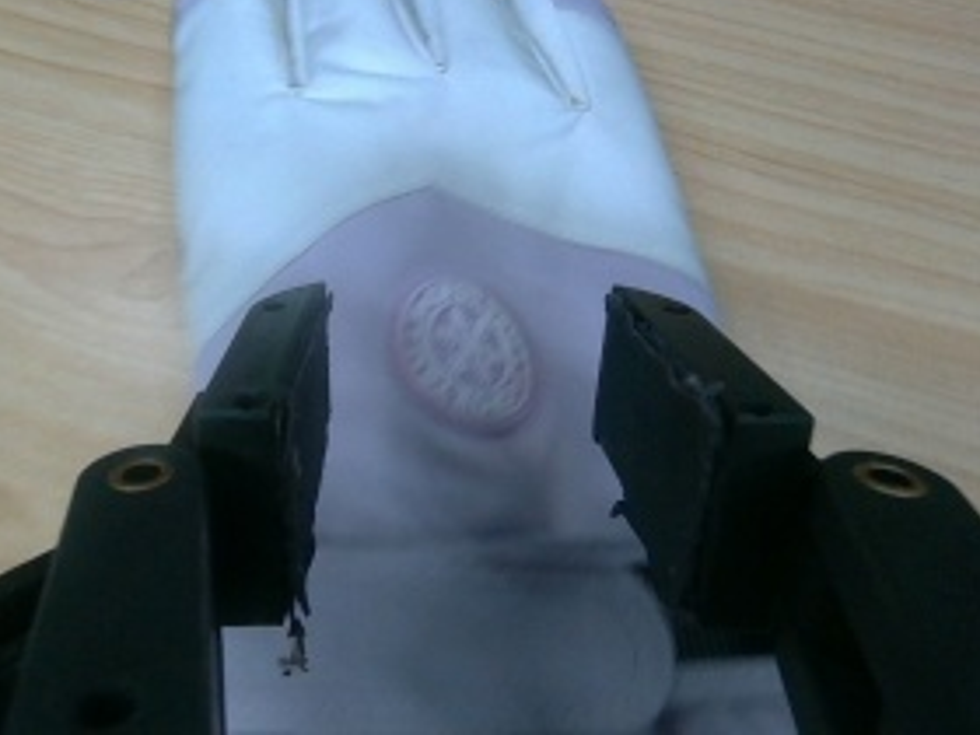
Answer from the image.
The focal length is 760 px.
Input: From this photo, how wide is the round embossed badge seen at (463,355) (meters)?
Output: 0.02 meters.
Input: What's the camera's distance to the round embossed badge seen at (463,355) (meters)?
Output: 0.11 meters.
